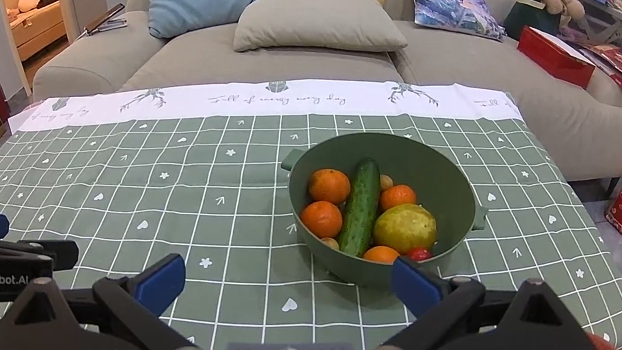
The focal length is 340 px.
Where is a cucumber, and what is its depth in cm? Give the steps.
Position in the image: (360, 210)
Edge pixels: (346, 204), (377, 210)
Span in the image = √((377 - 346)² + (210 - 204)²) = 32 px
Real span ≈ 3.5 cm
Depth = focal length · real span / span in the image = 340 · 3.5 / 32 = 37.2 cm
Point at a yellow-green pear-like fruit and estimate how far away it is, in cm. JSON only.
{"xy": [405, 228], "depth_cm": 32.1}
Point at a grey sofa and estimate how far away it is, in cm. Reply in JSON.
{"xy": [295, 63], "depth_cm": 78.5}
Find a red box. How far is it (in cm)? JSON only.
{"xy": [554, 56], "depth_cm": 76.7}
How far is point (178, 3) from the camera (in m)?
1.036
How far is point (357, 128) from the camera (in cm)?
56.8
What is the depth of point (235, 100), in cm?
66.2
